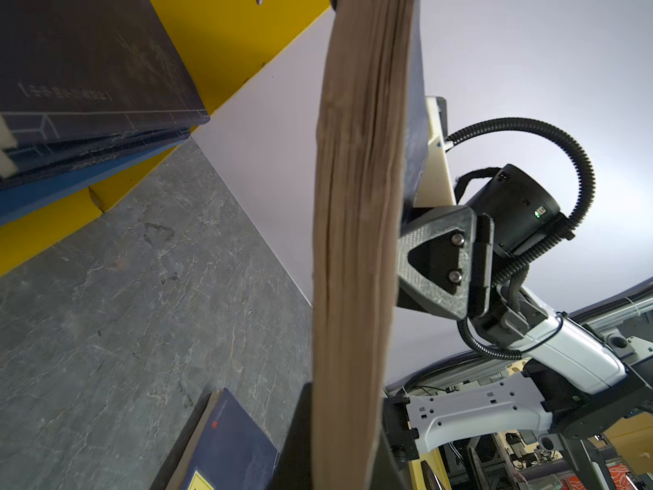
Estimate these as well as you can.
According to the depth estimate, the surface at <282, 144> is 0.569 m from the camera.
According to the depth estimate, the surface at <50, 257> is 0.258 m from the camera.
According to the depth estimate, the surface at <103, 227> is 0.315 m from the camera.
